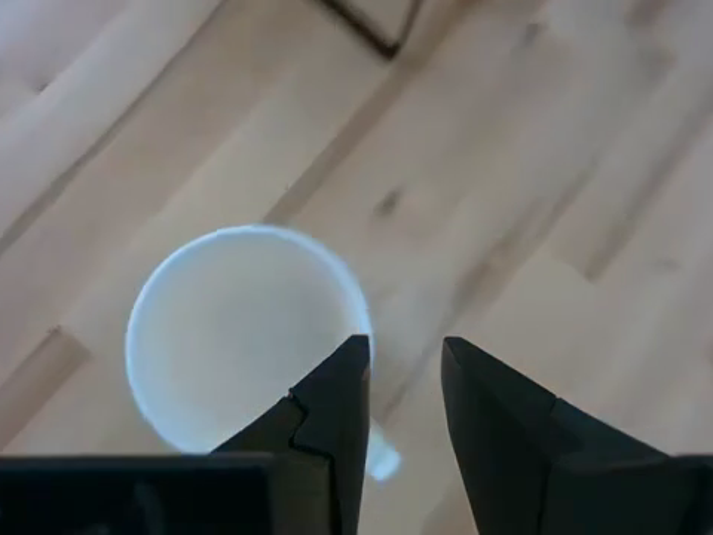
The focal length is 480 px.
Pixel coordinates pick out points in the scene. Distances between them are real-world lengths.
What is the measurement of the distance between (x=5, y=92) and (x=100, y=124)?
50 millimetres

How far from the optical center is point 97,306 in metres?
0.25

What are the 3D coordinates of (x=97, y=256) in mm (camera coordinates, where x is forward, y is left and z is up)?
(253, 136, 6)

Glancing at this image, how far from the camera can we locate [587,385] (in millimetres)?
285

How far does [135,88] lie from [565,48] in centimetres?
25.9

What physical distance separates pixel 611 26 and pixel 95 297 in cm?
35.2

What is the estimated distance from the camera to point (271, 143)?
27.1 centimetres

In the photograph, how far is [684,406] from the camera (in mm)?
292

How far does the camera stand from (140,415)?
0.25m

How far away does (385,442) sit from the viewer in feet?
0.87

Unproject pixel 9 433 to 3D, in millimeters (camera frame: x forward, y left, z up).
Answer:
(239, 173, -83)

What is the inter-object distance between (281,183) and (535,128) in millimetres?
159

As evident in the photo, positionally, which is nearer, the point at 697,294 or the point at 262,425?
the point at 262,425

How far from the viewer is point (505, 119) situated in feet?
0.96

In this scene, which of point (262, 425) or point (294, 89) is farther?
point (294, 89)

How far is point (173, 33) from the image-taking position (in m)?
0.27

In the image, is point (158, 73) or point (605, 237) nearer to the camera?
point (158, 73)
